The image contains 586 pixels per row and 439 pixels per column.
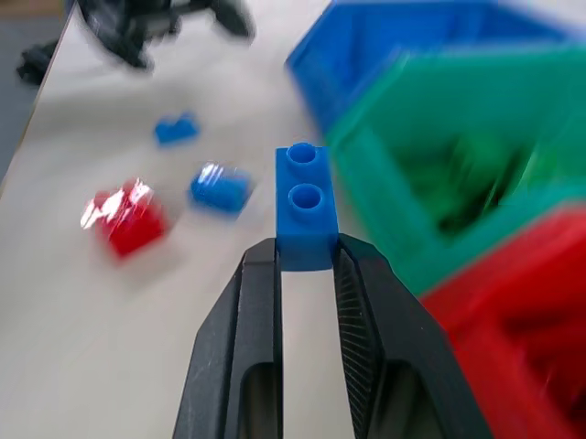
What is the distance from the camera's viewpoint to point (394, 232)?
0.531 feet

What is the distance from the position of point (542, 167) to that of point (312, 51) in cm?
17.6

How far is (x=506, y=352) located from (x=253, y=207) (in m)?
0.153

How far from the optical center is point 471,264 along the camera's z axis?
12.7 centimetres

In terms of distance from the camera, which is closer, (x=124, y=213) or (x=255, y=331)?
(x=255, y=331)

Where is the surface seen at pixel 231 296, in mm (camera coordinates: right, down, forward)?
(-11, 16, 72)

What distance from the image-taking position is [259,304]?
0.067 m

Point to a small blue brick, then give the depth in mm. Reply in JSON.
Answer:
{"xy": [306, 208], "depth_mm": 101}

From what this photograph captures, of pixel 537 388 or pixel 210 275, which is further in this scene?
pixel 210 275

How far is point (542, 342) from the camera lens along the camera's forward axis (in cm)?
13.0

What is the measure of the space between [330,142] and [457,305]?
0.405ft

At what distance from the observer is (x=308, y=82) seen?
268 millimetres

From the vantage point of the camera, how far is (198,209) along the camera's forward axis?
0.735ft

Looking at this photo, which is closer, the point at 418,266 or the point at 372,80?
the point at 418,266

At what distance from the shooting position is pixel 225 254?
0.658 ft

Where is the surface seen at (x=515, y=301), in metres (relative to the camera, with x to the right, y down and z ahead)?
(0.080, 0.029, 0.126)

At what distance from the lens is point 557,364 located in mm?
125

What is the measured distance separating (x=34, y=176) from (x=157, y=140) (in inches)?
3.31
